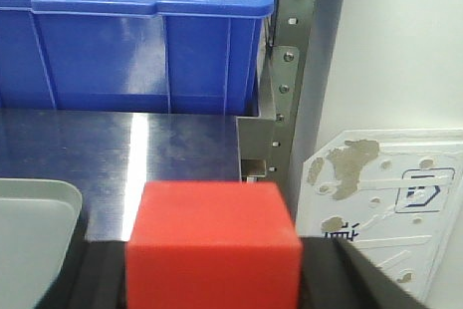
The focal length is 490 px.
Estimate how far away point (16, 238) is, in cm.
39.3
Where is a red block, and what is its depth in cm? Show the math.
Pixel: (214, 247)
Edge pixels: (127, 284), (297, 285)
Size in the image = √((297 - 127)² + (285 - 284)²) = 170 px
Physical size ≈ 3.1 cm
Distance = focal length × physical size / size in the image = 490 × 3.1 / 170 = 8.9 cm
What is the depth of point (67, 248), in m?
0.385
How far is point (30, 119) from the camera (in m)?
0.542
